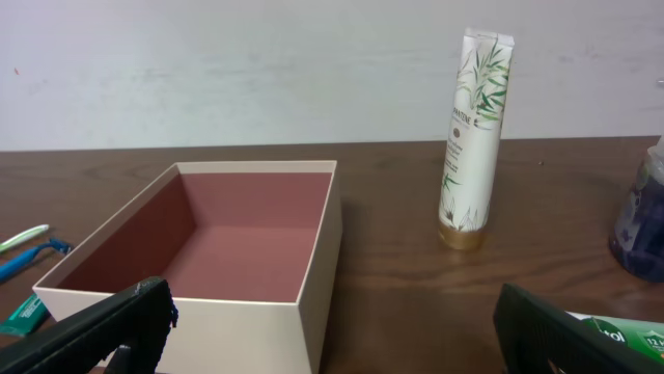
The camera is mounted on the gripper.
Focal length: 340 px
The lateral move that lines the hand up with the blue razor is 0.347 m left.
Along where the gripper points, the separation between its tips and the blue razor is 0.232 m.
